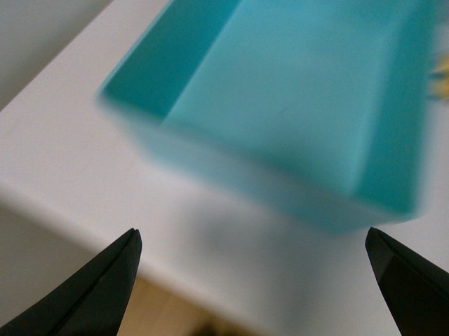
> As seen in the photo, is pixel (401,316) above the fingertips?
No.
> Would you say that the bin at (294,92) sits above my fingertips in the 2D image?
Yes.
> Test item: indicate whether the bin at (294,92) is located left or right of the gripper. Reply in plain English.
My answer: right.
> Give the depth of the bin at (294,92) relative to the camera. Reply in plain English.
Estimated at 33.2 centimetres.
